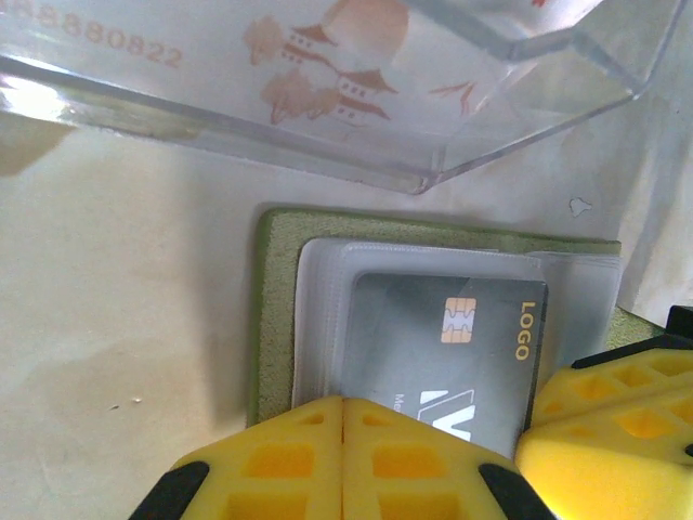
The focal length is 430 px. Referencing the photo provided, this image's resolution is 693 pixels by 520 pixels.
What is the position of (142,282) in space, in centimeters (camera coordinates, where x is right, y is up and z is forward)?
(-3.3, -0.3, 7.1)

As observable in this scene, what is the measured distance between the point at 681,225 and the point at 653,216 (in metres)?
0.039

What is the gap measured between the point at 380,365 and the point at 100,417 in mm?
53

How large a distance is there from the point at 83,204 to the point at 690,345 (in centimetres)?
16.3

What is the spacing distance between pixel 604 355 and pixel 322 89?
0.124m

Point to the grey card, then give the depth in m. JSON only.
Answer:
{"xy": [433, 347], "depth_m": 0.096}

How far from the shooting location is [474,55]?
0.066 metres

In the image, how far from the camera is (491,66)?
70 millimetres

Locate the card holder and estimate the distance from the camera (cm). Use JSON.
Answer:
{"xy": [276, 313], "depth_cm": 8.5}

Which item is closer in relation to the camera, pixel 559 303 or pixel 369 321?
pixel 369 321

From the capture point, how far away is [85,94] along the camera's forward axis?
0.062 meters

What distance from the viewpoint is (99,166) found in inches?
2.53

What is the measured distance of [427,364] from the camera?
9.6 cm

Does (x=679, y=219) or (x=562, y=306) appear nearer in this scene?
(x=562, y=306)

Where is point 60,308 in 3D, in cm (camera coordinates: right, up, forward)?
(-4.3, -0.7, 6.5)

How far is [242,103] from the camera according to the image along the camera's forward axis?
0.066m

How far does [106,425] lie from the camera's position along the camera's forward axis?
2.82 inches

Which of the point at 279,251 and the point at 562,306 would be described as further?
the point at 562,306

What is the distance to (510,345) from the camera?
0.352 ft

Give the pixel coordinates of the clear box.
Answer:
(325, 119)
